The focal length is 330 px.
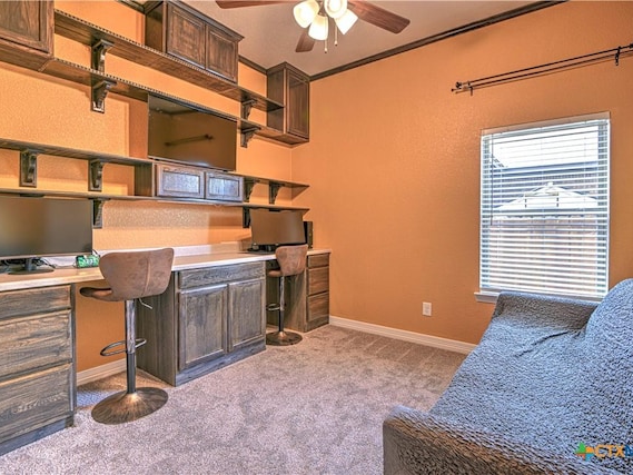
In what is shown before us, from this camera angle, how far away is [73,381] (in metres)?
1.88

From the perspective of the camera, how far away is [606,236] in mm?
2424

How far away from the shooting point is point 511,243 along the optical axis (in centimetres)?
281

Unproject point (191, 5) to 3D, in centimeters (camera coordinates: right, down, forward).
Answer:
(-104, -193, 272)

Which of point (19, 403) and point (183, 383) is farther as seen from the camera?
point (183, 383)

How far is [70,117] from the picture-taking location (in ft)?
7.66

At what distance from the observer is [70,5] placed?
2.28 m

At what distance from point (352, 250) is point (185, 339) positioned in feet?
6.56

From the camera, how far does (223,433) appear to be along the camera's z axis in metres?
1.85

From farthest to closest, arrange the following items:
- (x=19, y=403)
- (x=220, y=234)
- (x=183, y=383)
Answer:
(x=220, y=234), (x=183, y=383), (x=19, y=403)

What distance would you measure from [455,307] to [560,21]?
2461 millimetres

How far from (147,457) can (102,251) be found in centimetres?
151

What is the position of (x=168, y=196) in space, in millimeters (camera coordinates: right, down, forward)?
(-1202, -334, 2653)

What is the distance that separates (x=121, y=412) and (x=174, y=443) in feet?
1.67

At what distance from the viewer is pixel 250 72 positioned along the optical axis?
3.68 meters

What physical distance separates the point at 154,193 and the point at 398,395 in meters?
2.37

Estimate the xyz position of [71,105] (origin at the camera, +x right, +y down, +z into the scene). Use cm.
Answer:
(-176, -95, 234)

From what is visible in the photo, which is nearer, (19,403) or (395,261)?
(19,403)

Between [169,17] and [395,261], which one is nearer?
[169,17]

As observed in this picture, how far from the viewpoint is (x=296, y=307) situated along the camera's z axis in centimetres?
365

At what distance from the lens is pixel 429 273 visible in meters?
3.21

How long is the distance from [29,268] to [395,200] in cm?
300

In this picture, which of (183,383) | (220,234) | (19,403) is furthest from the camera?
(220,234)
